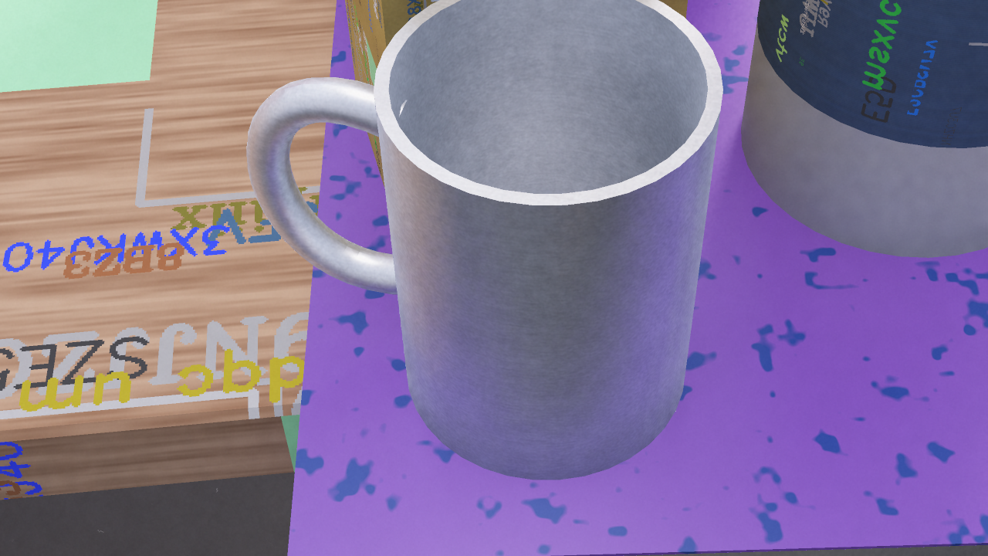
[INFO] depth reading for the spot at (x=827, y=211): 36.6 cm
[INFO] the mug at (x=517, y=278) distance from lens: 27.0 cm
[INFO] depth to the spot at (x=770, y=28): 35.3 cm
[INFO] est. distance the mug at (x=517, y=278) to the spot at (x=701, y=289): 10.3 cm
